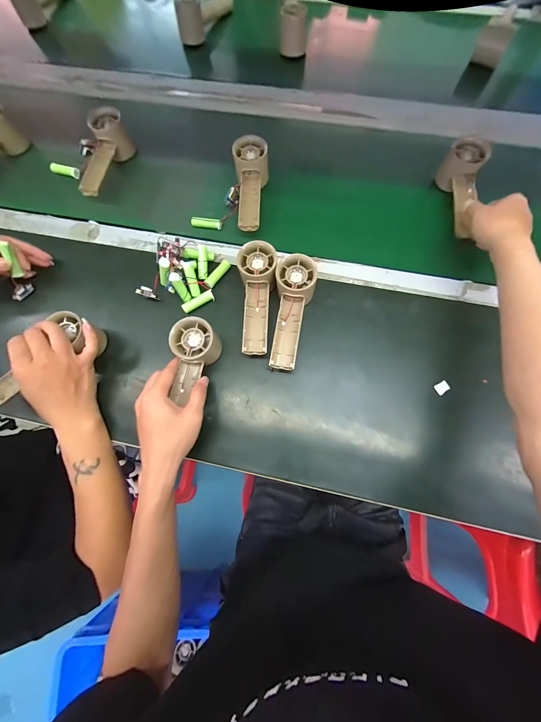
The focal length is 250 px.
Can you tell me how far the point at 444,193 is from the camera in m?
0.458

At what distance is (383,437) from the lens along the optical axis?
33.6 centimetres

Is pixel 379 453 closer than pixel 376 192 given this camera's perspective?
Yes

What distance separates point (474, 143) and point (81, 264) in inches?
25.74

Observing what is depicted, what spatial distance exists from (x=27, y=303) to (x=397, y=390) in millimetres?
624

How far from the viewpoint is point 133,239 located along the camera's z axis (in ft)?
1.467

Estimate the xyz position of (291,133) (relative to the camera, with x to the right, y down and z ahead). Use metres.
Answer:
(0.047, -0.483, 0.544)

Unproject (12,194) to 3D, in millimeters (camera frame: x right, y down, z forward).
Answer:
(-538, -348, 550)

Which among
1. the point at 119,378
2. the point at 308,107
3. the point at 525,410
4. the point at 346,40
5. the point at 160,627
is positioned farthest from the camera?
the point at 346,40

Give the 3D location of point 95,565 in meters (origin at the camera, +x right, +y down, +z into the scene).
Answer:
(-0.215, 0.253, 0.318)

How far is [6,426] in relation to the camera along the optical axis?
0.525 m

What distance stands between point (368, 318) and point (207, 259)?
0.884 ft

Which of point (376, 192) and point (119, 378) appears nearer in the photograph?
point (119, 378)

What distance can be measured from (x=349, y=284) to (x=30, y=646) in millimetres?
1645

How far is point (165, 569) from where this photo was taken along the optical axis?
292 mm

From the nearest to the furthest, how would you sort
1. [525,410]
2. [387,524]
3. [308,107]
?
[525,410], [387,524], [308,107]

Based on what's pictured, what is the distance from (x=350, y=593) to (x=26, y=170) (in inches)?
38.23

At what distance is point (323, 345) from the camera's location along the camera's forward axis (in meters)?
0.381

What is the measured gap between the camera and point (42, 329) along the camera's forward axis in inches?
13.08

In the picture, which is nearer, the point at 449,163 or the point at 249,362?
the point at 249,362

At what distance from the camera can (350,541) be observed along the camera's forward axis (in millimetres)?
396

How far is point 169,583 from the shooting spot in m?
0.297

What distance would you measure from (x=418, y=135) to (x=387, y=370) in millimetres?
445
